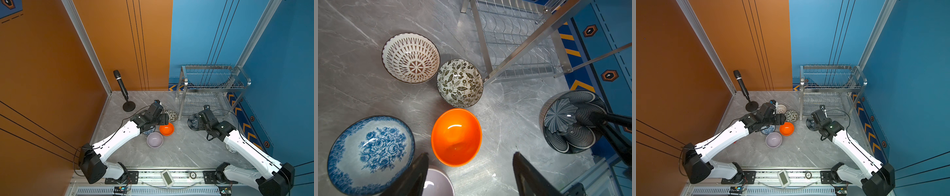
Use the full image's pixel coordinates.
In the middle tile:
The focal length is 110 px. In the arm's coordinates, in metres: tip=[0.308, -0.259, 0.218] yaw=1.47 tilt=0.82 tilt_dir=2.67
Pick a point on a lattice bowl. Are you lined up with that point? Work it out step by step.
Lattice bowl: pixel (411, 57)
Where the gripper would land if it went straight down: (443, 141)
Gap right in the image: about -0.092 m
Gap up in the image: about 0.188 m
Image right, in the arm's axes = (cos(yaw), sin(yaw)) = (cos(1.47), sin(1.47)) = (0.101, 0.995)
Image up, in the arm's axes = (-sin(yaw), cos(yaw)) = (-0.995, 0.101)
Move = gap right * image right + gap up * image up = -0.092 * (0.101, 0.995) + 0.188 * (-0.995, 0.101) = (-0.196, -0.073) m
Target = tip + move = (0.308, -0.259) + (-0.196, -0.073) = (0.112, -0.332) m
Length of the move = sqrt((-0.196)^2 + (-0.073)^2) = 0.209 m
Lined up (within 0.02 m)? 0.209 >= 0.02, so no
